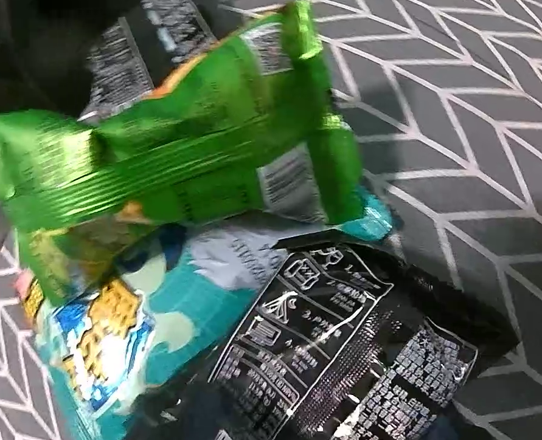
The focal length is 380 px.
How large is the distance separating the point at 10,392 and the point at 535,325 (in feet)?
1.133

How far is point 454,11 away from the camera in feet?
0.704

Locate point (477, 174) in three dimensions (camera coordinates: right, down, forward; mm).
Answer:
(108, -28, 177)

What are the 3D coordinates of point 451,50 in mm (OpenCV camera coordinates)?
(110, -116, 205)

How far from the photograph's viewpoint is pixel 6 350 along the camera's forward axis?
21.9 centimetres

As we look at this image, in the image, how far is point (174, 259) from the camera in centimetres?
16.5

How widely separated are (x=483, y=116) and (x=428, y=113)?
3.3cm

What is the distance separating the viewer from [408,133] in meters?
0.194

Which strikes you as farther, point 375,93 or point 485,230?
point 375,93

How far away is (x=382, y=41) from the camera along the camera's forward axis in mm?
217

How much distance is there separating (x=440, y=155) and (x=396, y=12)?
0.391 feet

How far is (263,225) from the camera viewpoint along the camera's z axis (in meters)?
0.160

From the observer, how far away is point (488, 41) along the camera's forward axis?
20.2cm

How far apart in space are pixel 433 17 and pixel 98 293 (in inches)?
10.55

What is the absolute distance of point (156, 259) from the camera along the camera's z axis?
168mm

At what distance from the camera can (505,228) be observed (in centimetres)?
16.4

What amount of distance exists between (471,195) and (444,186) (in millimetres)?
15

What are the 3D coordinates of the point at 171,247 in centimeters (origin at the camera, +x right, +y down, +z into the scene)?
(-4.6, 1.1, 16.7)

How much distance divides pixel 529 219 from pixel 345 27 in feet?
0.550
